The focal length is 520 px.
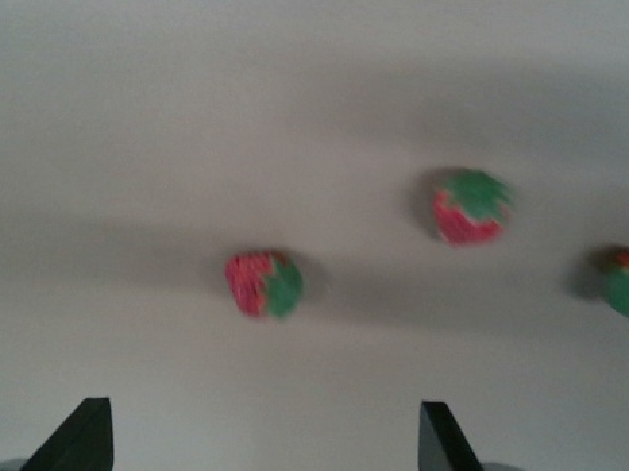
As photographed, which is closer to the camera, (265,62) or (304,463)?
(265,62)

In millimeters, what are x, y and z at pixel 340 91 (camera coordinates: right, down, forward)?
(11, -62, 222)

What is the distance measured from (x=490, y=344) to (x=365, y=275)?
0.255 ft

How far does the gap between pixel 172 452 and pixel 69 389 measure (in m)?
0.07

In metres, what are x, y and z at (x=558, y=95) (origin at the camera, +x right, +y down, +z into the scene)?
(0.103, -0.059, 0.220)

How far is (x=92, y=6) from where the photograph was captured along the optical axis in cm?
21.0

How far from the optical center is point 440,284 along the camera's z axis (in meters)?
0.26

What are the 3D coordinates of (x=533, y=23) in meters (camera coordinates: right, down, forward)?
(0.088, -0.085, 0.208)

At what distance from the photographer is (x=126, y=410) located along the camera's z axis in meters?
0.30

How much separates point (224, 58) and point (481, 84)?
0.11 metres

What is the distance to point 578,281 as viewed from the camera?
258mm

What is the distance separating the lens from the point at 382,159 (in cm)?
23.4

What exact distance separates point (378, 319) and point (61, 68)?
189mm

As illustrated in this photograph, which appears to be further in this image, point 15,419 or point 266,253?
point 15,419

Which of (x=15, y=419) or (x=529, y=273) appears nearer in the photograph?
(x=529, y=273)

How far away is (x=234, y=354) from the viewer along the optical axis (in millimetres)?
282

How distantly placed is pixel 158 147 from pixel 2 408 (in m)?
0.19

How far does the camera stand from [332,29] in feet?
0.69

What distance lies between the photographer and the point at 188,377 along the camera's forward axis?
29.0 cm

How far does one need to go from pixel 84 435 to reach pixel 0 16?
17.9cm

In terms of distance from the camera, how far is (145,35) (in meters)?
0.21

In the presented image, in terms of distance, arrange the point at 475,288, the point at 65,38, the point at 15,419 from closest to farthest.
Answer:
the point at 65,38
the point at 475,288
the point at 15,419

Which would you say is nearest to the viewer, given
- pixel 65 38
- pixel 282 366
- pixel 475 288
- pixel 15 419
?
pixel 65 38
